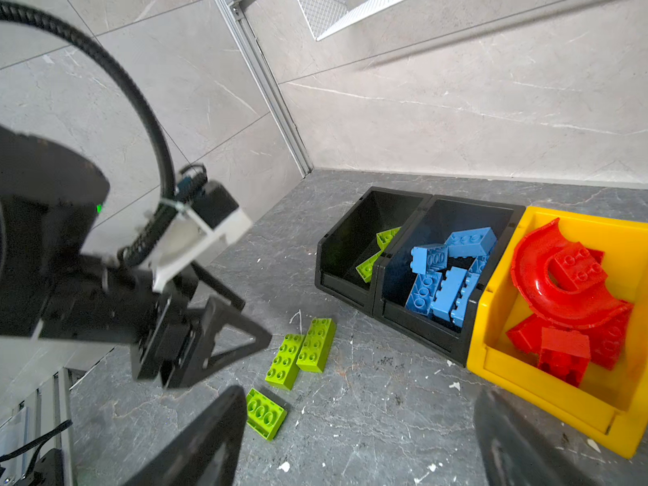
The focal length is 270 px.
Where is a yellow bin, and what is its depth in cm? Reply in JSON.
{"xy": [609, 409], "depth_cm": 19.9}
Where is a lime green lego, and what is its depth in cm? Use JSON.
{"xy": [314, 353], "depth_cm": 34.8}
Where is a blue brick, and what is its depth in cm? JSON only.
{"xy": [474, 241], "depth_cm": 35.6}
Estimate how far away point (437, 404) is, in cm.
27.8
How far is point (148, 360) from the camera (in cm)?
20.4
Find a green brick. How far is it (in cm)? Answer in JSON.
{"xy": [282, 373], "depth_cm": 34.2}
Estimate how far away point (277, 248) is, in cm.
59.9
